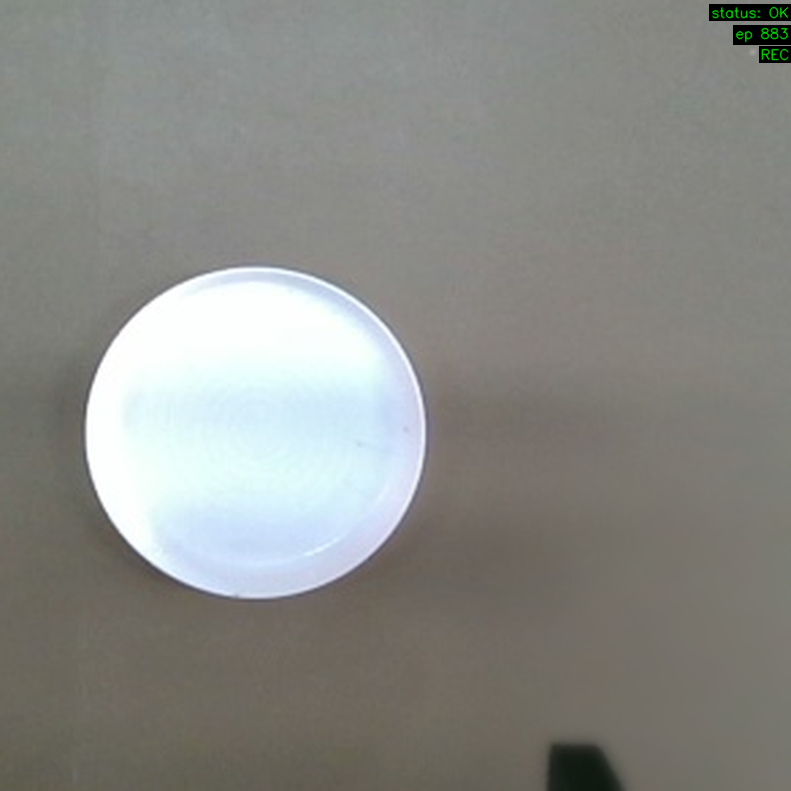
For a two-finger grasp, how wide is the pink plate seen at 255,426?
Probably around 187 mm.
